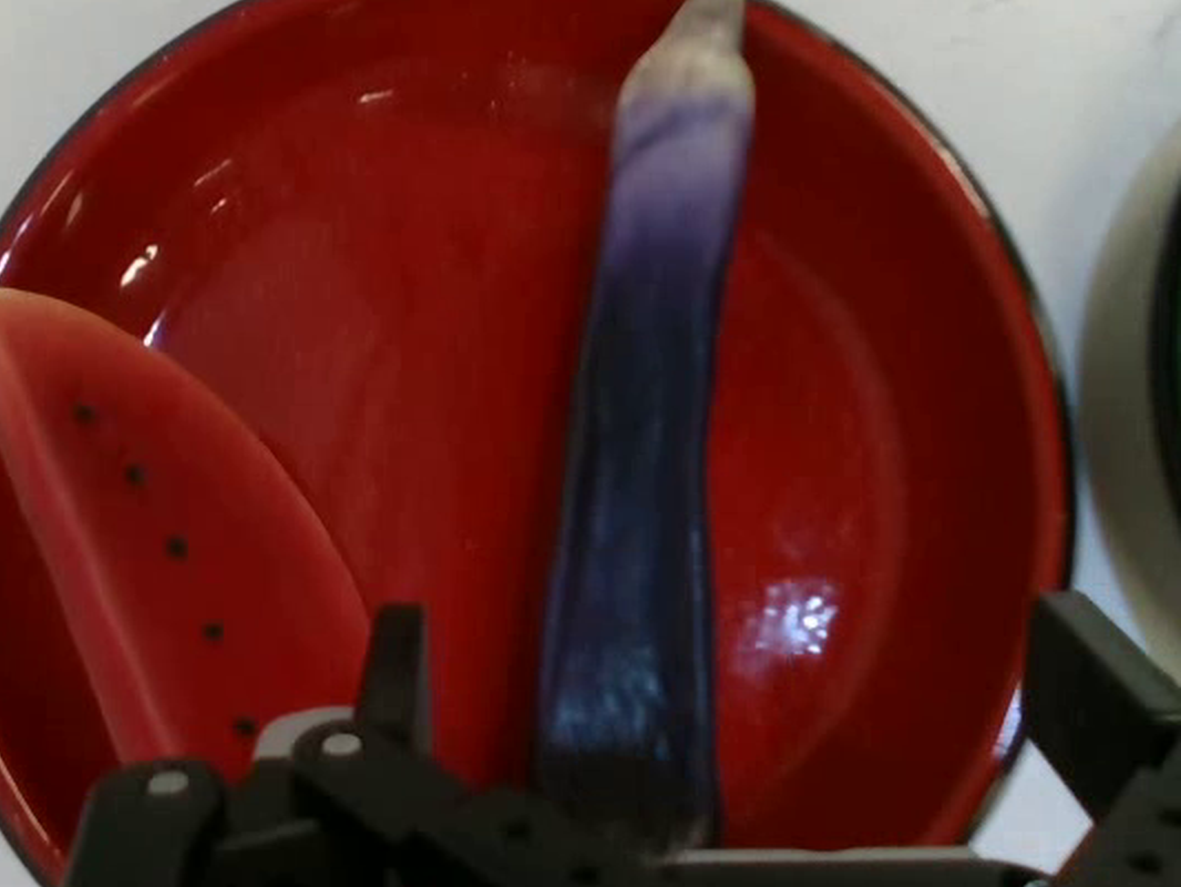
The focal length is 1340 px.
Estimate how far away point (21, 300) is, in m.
0.265
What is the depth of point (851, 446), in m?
0.302
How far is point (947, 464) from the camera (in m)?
0.288
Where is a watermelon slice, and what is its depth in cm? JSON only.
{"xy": [153, 508], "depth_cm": 25.9}
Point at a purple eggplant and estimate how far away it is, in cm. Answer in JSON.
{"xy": [650, 451], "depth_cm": 27.3}
